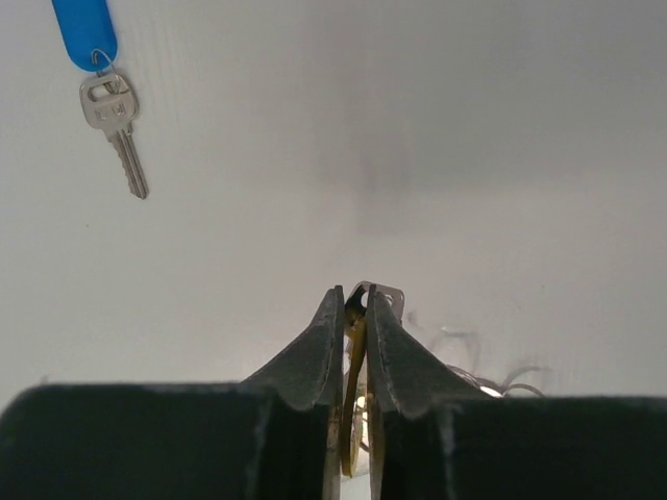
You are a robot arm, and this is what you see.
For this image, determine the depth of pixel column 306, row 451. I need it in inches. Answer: Roughly 1.9 inches.
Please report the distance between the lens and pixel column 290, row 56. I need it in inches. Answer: I'd say 7.2 inches.
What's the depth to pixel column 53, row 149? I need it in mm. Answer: Roughly 211 millimeters from the viewpoint.
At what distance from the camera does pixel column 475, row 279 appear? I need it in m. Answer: 0.190 meters, roughly.
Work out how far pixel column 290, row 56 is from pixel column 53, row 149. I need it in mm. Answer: Estimated: 118 millimeters.
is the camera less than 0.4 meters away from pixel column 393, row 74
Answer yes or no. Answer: Yes
